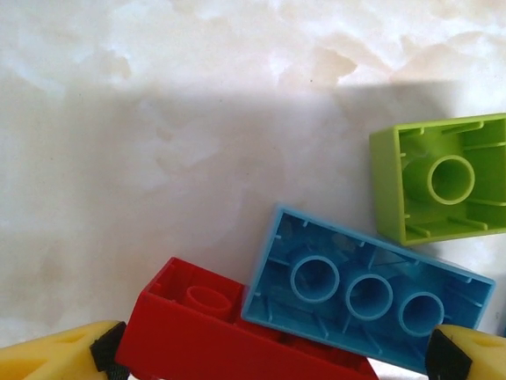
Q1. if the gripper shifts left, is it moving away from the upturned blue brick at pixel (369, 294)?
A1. yes

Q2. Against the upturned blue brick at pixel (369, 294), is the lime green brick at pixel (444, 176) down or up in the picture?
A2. up

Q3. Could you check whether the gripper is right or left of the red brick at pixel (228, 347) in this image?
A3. right

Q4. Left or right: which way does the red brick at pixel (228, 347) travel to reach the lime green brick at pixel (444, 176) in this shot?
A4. right

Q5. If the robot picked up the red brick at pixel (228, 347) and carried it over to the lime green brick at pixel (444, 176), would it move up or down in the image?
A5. up

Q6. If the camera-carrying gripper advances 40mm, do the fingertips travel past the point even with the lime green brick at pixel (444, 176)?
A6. yes

